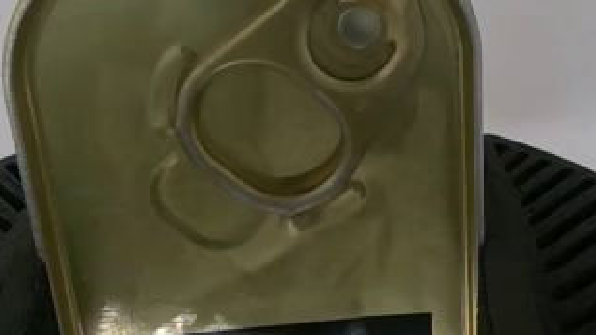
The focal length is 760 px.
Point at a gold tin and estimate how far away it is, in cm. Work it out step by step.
Position in the image: (243, 93)
Opposite edges: (37, 242), (479, 242)
Size in pixels = 479 - 37 = 442 px
Real size ~ 5.3 cm
Depth = focal length * real size / size in pixels = 760 * 5.3 / 442 = 9.1 cm
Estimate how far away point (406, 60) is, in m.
0.090
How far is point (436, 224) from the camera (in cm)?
9.3
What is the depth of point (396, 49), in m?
0.089
